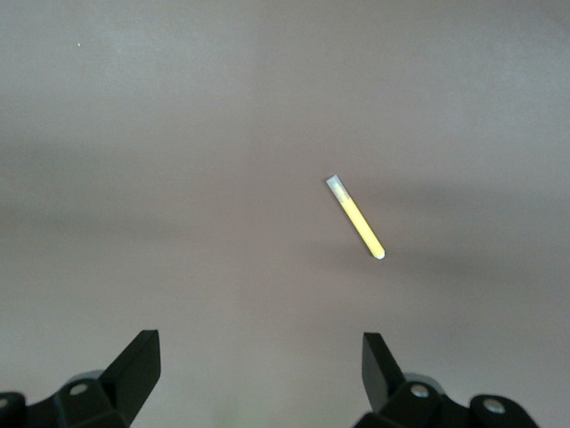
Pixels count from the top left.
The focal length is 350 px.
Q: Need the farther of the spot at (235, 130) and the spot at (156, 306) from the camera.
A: spot at (156, 306)
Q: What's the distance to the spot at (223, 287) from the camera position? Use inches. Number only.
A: 19.9
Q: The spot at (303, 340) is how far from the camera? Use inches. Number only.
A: 20.7
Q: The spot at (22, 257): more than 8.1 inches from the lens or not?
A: Yes.
